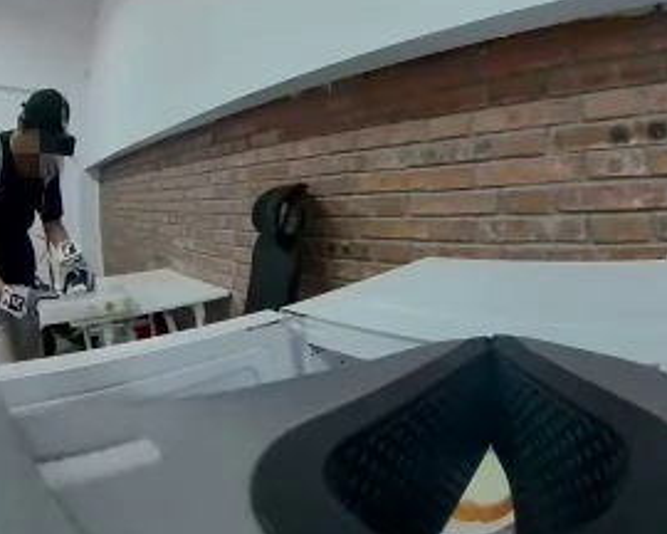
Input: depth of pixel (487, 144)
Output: 70.5 cm
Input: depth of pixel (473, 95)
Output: 70.5 cm
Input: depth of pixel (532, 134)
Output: 62.4 cm
